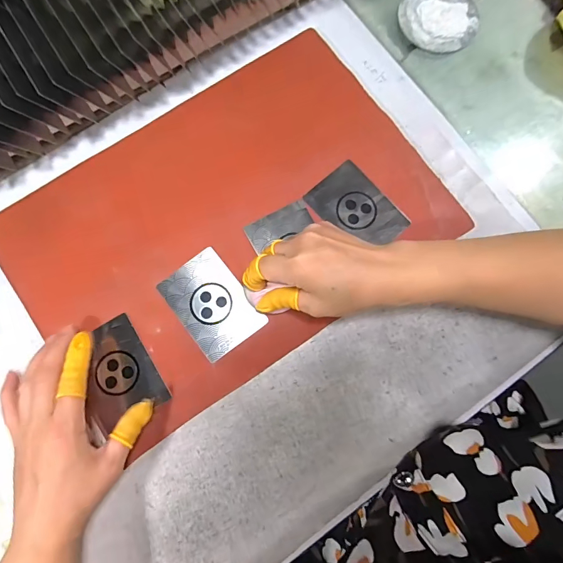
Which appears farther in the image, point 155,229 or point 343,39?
point 343,39

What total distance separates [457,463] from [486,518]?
0.112 feet

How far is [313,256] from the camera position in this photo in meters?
0.275

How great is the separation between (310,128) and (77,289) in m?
0.272

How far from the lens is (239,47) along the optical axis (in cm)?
41.0

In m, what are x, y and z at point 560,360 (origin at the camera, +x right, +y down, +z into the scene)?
(0.392, 0.112, 0.557)

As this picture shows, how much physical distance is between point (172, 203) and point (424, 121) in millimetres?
269

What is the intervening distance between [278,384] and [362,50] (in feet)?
1.176

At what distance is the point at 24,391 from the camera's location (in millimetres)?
276

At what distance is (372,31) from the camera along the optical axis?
0.428 m

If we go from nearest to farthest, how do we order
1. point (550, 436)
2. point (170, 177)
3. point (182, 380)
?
point (550, 436) < point (182, 380) < point (170, 177)

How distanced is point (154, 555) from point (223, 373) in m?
0.157

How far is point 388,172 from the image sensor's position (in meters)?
0.379

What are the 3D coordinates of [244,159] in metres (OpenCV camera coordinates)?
(-0.038, -0.120, 0.376)

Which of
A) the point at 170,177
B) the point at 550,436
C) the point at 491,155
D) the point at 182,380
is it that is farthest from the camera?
the point at 491,155

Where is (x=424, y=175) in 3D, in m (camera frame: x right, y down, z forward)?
(0.137, -0.102, 0.380)

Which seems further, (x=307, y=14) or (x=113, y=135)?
(x=307, y=14)

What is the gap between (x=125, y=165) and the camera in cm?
35.8

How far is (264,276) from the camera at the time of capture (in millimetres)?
293

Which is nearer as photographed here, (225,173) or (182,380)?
(182,380)

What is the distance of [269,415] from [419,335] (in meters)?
0.156

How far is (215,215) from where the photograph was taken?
357mm

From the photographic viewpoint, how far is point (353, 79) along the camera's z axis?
1.297 feet
